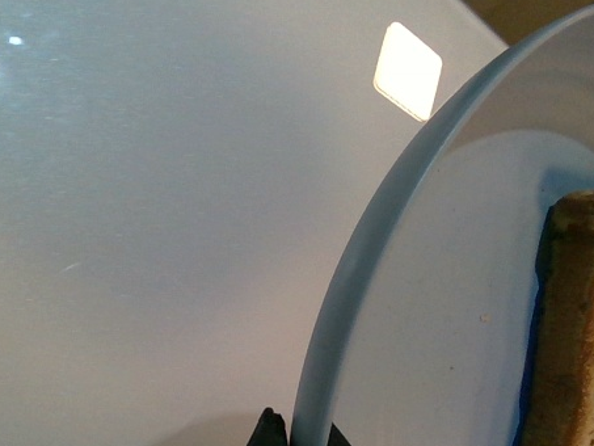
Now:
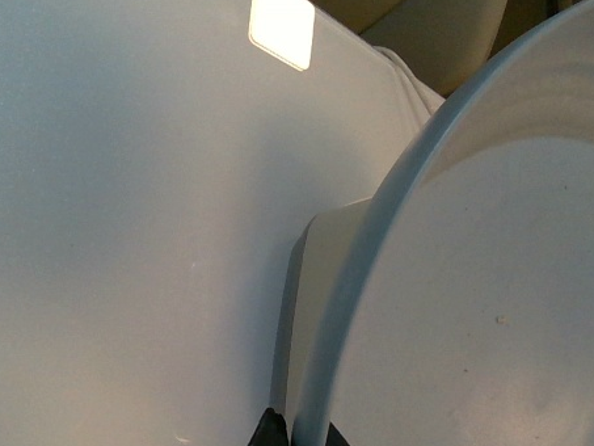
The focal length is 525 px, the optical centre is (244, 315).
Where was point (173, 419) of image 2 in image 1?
out of view
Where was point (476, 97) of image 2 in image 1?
moved
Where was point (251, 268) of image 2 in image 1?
hidden
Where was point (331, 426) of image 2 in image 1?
on the gripper
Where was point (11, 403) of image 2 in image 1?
out of view
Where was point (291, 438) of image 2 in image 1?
on the gripper
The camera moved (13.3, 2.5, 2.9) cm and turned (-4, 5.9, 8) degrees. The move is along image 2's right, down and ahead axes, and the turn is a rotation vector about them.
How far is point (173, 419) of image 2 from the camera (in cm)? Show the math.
In image 1: out of view, so can't triangulate
Depth: about 38.0 cm
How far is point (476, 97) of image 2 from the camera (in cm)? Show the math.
In image 1: it moved, so can't triangulate
Depth: about 8.4 cm
